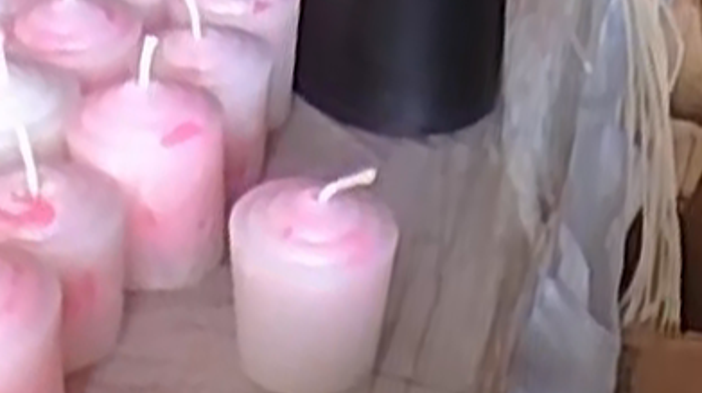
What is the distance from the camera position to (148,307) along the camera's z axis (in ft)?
1.15

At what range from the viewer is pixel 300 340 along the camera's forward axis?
1.038 feet

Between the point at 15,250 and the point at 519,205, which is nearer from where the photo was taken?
the point at 15,250

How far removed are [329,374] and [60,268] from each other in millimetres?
65

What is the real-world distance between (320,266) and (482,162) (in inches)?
4.72

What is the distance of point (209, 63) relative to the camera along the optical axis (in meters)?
0.38

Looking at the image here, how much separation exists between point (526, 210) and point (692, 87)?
1.16 meters

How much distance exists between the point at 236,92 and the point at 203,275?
51 mm

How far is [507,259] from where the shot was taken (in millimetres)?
377

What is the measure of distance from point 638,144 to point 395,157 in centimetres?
22.2

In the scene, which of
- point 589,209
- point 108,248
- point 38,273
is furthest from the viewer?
point 589,209

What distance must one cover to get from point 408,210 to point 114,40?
9.3 cm

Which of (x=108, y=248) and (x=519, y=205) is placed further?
(x=519, y=205)

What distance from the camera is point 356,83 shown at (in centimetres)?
41.9

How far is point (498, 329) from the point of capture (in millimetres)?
356

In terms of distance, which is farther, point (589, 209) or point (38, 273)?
point (589, 209)

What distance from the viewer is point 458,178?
0.41 meters

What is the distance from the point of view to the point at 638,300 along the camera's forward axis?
0.64m

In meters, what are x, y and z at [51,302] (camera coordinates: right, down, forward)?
(-0.063, 0.022, 0.297)

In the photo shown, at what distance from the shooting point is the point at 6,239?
30.9cm

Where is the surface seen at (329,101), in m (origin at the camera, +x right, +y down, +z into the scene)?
(-0.007, -0.029, 0.431)

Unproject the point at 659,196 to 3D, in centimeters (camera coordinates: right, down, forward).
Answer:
(13.3, 0.0, 61.1)

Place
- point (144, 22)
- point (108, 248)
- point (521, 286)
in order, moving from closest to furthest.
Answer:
point (108, 248), point (521, 286), point (144, 22)
